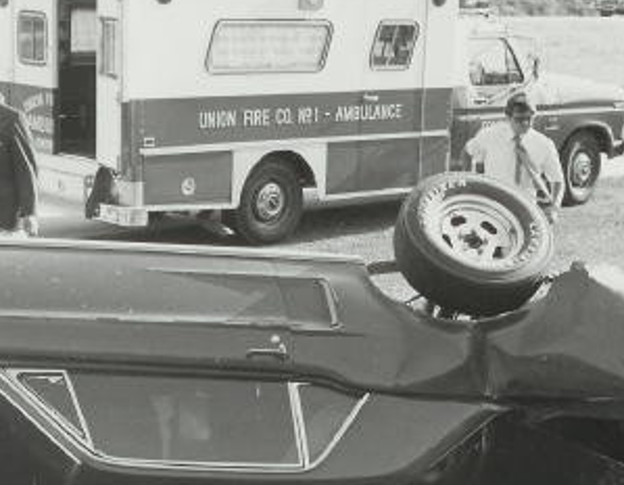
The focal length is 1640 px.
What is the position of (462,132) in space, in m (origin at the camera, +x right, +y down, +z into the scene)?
(1.31, -0.96, 14.37)

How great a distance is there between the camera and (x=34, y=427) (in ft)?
16.5

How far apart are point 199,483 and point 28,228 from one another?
4.21 metres

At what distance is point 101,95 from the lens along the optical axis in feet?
40.5

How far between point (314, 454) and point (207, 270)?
0.71 meters

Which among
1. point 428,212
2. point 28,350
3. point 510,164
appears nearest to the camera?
point 28,350

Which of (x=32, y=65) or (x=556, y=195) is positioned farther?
(x=32, y=65)

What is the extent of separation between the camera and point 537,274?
5.76 m

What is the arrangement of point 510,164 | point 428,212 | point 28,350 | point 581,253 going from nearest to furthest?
point 28,350
point 428,212
point 510,164
point 581,253

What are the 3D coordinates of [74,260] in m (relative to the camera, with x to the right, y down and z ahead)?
(-0.77, 0.06, 5.39)

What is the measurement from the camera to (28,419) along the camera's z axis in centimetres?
502

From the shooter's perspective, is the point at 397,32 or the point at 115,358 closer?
the point at 115,358

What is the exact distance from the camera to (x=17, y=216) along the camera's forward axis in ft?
30.0

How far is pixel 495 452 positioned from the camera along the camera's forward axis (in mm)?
5396

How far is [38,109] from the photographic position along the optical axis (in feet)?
44.2

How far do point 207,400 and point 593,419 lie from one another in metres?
1.36

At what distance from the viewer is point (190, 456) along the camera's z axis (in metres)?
5.16

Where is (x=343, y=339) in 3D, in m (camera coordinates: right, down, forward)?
(0.10, 0.31, 5.30)

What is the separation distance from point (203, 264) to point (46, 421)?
0.77m

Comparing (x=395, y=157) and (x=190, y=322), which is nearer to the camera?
(x=190, y=322)

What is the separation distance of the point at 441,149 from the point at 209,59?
8.53 ft

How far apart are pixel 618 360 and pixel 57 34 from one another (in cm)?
848

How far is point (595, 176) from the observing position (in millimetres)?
15473
